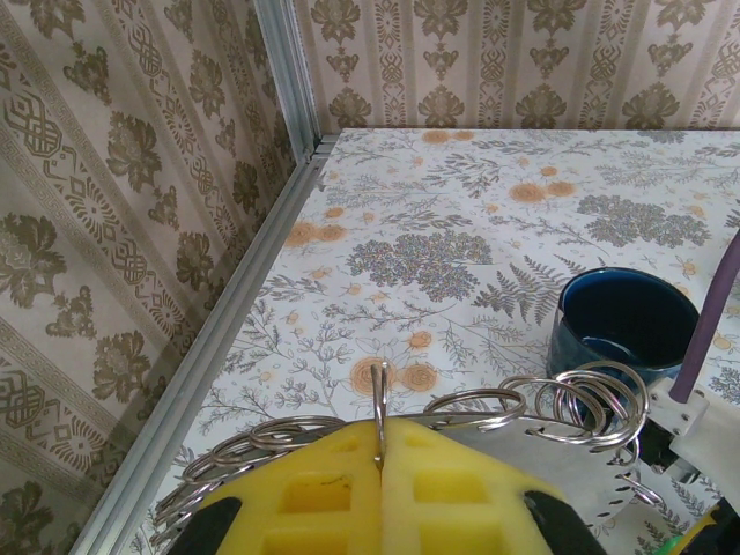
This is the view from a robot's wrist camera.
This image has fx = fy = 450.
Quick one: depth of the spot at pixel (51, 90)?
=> 32.4 cm.
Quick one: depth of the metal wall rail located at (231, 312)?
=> 47.8 cm.
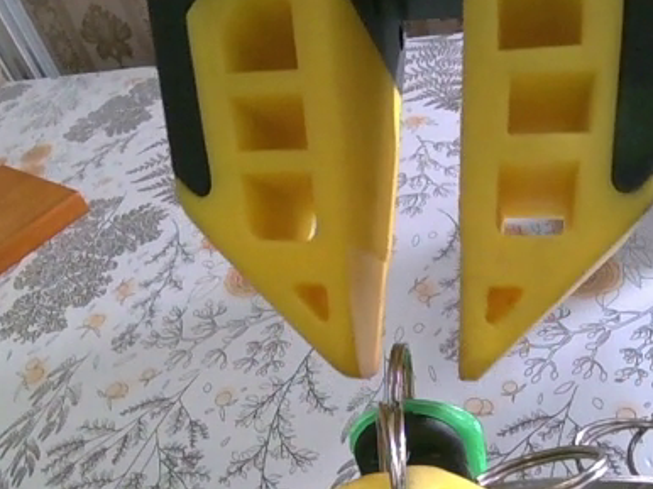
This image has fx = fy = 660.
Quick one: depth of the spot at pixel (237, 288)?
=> 42.2 cm.
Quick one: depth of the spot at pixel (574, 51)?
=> 8.0 cm.
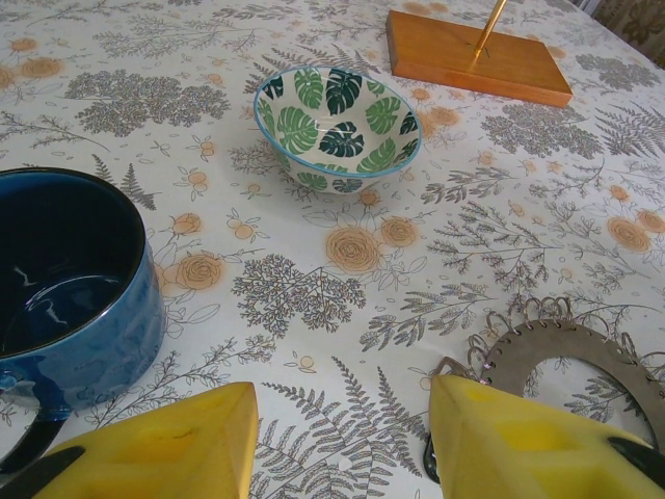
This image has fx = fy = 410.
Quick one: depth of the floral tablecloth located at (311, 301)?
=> 26.1 cm.
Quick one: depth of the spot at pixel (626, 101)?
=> 51.4 cm.
